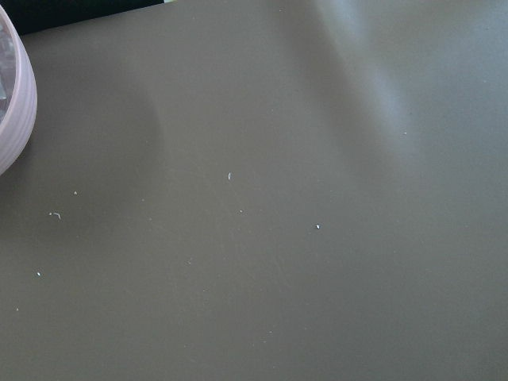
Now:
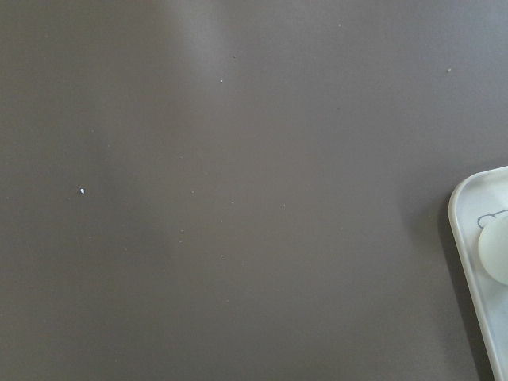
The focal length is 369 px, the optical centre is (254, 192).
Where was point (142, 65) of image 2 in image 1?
[345, 126]
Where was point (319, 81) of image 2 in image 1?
[477, 127]
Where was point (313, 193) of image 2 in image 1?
[486, 215]
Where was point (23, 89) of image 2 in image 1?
[263, 152]
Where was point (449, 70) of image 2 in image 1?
out of view
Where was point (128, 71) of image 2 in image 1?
[336, 132]
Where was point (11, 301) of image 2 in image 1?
[280, 315]
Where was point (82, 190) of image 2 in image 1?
[317, 226]
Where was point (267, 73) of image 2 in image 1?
[437, 124]
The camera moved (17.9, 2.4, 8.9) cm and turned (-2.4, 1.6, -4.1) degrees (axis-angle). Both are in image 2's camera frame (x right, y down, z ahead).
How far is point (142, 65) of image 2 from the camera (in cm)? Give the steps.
Same point in image 1: (345, 126)
Lens distortion: small
Without the rotation = (345, 126) rotated by (2.4, -1.6, 4.1) degrees = (340, 117)
Disparity in x = 340 - 142 = 198 px
Pixels from centre = 340 - 254 = 86 px
Depth = (focal length * move right - pixels from centre * move ahead) / disparity = (369 * 17.9 - 86 * 8.9) / 198 = (6605.1 - 765.4) / 198 = 5839.7 / 198 = 29.5 cm
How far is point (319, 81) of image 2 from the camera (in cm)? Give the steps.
Same point in image 1: (477, 127)
Lens distortion: small
Without the rotation = (477, 127) rotated by (2.4, -1.6, 4.1) degrees = (469, 128)
Disparity in x = 469 - 319 = 150 px
Pixels from centre = 469 - 254 = 215 px
Depth = (focal length * move right - pixels from centre * move ahead) / disparity = (369 * 17.9 - 215 * 8.9) / 150 = (6605.1 - 1913.5) / 150 = 4691.6 / 150 = 31.3 cm
